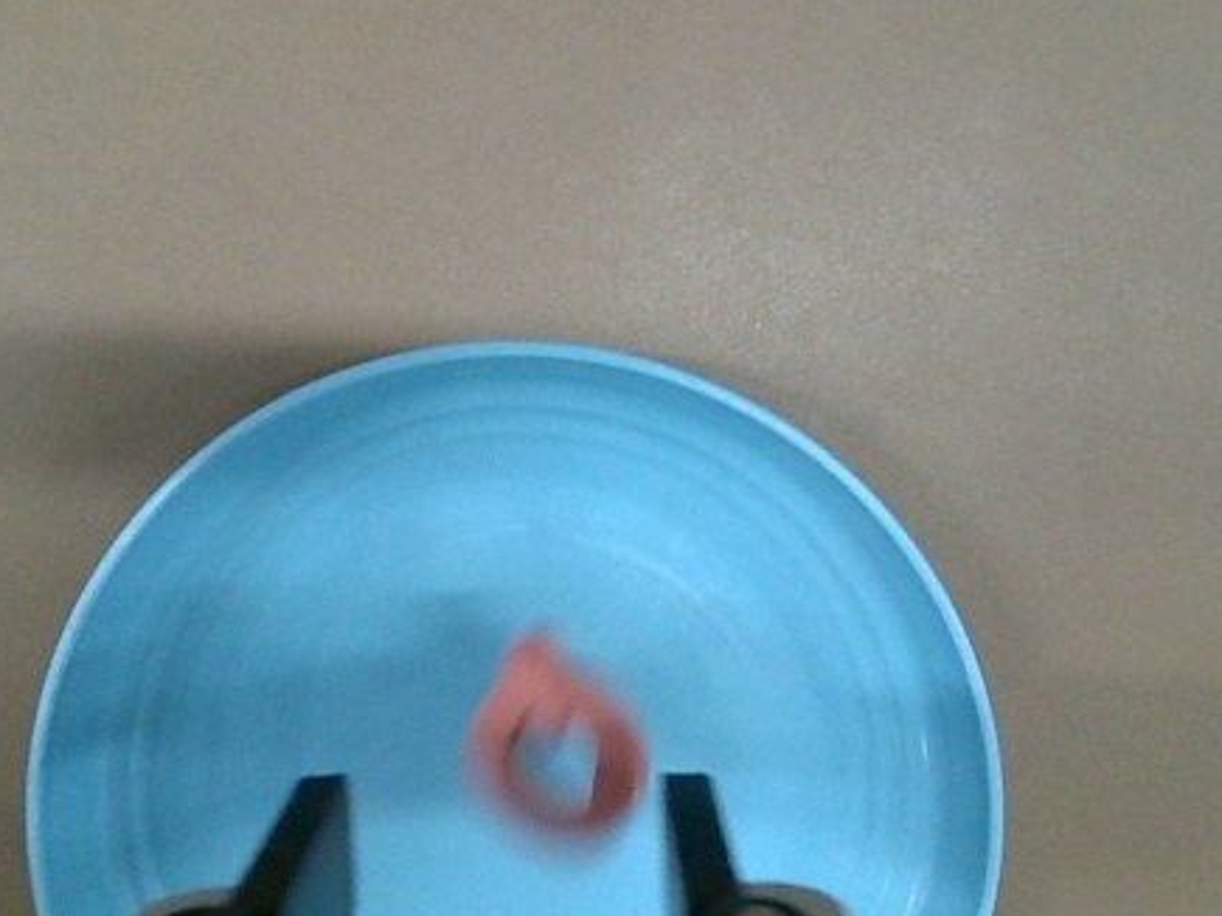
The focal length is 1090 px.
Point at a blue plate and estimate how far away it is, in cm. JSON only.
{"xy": [310, 605], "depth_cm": 23.4}
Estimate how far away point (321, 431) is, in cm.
22.1
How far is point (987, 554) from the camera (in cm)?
24.0
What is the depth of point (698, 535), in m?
0.23
